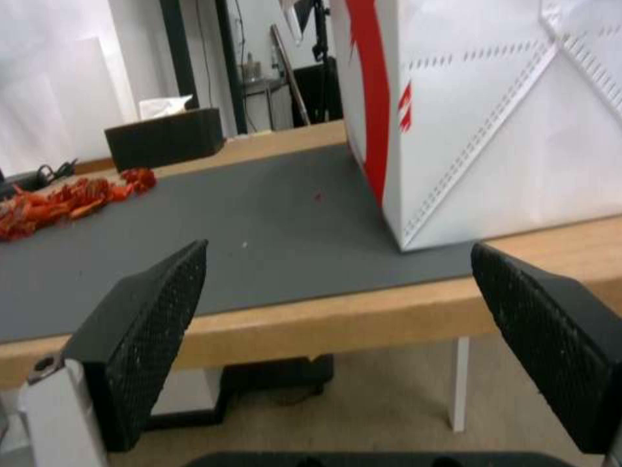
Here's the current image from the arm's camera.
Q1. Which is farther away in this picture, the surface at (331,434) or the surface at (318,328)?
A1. The surface at (331,434)

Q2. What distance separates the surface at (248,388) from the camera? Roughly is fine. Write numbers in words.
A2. One thousand one hundred eighty-eight millimetres

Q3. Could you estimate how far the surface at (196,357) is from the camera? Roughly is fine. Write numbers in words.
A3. Two hundred seven millimetres

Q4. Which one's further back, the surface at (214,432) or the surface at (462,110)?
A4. The surface at (214,432)

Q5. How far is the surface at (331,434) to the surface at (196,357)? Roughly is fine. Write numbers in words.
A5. Nine hundred thirty-six millimetres

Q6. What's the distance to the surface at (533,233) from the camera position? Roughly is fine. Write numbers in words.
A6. Two hundred twenty-four millimetres

